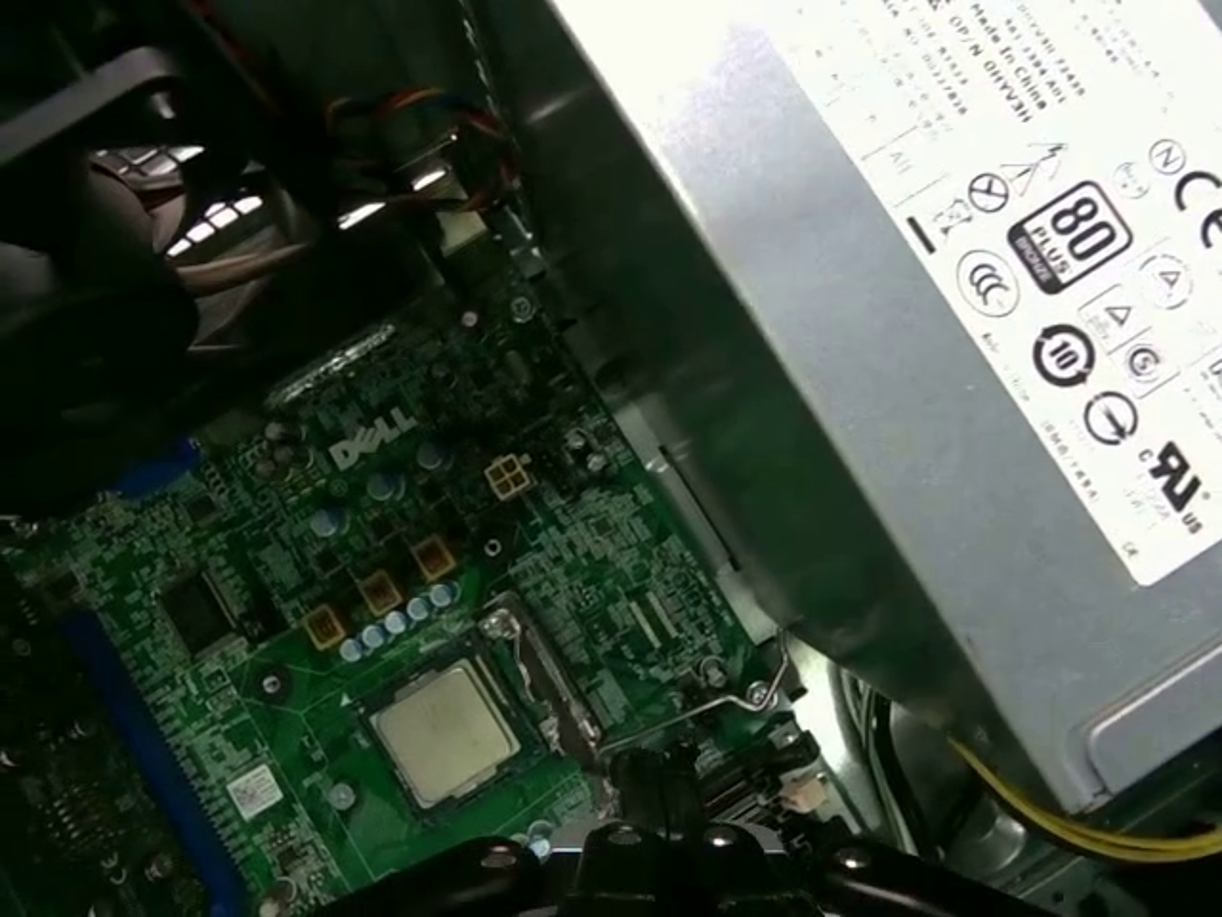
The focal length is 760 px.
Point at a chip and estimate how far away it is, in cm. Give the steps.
Pixel: (447, 736)
Edges: (416, 680), (475, 787)
Size in the image = √((475 - 416)² + (787 - 680)²) = 122 px
Physical size ≈ 3.4 cm
Depth = focal length · physical size / size in the image = 760 · 3.4 / 122 = 21.2 cm
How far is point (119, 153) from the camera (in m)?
0.133
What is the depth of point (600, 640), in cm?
21.9
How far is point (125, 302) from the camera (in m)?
0.119
